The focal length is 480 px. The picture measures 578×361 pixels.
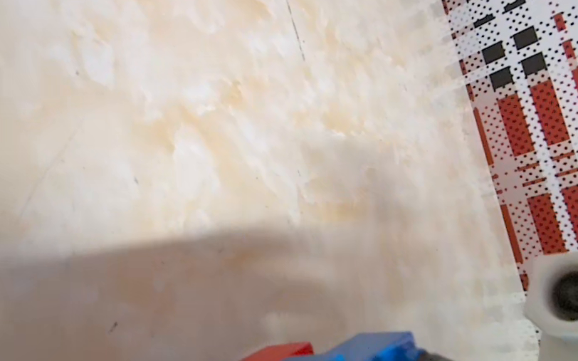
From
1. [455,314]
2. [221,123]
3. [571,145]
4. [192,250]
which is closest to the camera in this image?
[192,250]

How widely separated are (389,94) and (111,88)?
26.3 cm

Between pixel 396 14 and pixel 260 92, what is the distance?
25.1 centimetres

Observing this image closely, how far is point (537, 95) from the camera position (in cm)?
61.7

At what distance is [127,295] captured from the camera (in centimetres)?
14.6

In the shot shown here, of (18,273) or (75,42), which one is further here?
(75,42)

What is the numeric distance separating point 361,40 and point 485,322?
234 millimetres

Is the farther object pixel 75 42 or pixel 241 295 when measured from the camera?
pixel 241 295

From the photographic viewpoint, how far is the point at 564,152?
1.975 ft

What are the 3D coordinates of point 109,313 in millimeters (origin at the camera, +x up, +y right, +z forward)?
(-39, -56, 139)

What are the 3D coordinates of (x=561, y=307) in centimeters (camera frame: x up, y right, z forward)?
(-4.9, 10.7, 21.5)

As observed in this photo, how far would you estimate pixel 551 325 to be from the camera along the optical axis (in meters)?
0.21

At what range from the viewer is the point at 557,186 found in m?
0.60

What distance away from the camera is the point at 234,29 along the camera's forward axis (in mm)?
242

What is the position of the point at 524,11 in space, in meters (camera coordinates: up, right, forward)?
(0.179, 0.260, 0.627)

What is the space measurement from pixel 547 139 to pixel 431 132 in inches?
9.40

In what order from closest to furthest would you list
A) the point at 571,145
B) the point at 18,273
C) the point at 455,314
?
the point at 18,273, the point at 455,314, the point at 571,145

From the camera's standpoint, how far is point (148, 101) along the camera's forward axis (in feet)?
0.59

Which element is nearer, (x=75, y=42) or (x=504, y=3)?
(x=75, y=42)

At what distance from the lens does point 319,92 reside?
298 mm

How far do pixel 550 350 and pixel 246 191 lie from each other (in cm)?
13.9

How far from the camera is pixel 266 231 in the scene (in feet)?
0.71
